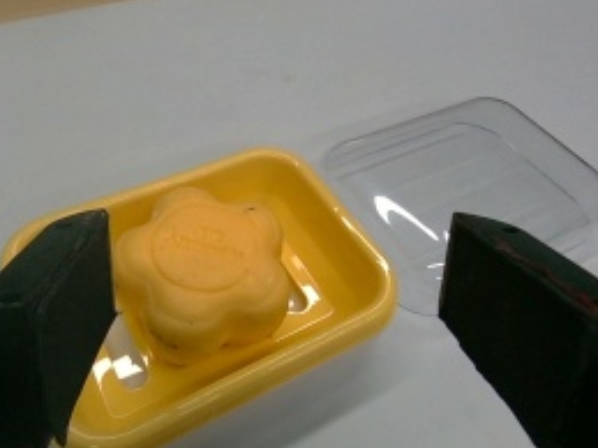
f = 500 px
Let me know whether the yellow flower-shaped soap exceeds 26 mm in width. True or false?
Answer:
True
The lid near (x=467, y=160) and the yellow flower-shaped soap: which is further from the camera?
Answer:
The lid, by depth.
